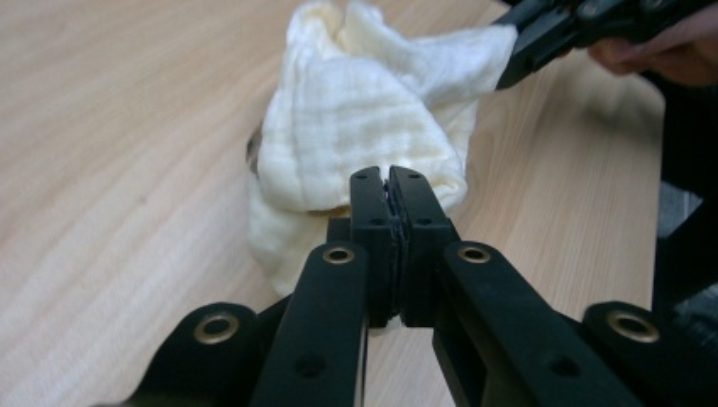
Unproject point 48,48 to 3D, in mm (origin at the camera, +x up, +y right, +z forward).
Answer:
(84, -168, 197)

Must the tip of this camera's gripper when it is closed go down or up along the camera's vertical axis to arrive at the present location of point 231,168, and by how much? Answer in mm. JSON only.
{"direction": "up", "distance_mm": 19}

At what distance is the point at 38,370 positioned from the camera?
122mm

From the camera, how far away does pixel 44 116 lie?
0.571 ft

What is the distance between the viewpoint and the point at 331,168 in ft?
0.405

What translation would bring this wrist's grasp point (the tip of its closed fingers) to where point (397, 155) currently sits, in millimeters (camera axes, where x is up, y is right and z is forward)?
(18, 3, 11)

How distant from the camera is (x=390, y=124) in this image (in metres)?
0.120

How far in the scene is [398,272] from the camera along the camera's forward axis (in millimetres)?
86

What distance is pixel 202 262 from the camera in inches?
6.03

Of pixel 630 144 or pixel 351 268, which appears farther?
pixel 630 144

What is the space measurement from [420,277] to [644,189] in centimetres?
24.4

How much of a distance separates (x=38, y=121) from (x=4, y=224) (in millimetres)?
56

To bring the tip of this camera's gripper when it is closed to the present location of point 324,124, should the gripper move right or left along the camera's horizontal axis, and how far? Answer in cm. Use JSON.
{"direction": "left", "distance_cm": 2.2}

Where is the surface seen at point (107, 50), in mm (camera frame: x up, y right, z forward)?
(87, -142, 206)

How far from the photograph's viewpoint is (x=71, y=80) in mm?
189

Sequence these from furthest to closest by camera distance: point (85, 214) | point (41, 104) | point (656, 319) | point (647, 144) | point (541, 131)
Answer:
1. point (647, 144)
2. point (541, 131)
3. point (41, 104)
4. point (85, 214)
5. point (656, 319)

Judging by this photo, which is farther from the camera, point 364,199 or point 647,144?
point 647,144

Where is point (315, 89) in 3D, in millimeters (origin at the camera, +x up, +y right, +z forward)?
(39, -15, 124)

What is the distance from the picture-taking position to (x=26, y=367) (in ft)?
0.399

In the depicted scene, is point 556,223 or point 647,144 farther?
point 647,144

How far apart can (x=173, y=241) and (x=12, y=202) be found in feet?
0.214

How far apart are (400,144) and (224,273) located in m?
0.090

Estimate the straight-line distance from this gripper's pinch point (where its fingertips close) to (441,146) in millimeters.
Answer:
29

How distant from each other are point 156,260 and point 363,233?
10.9 centimetres

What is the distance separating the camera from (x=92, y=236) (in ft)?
0.489

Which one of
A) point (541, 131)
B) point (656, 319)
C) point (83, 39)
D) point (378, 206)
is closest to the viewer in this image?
point (656, 319)

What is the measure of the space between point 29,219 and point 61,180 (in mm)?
21
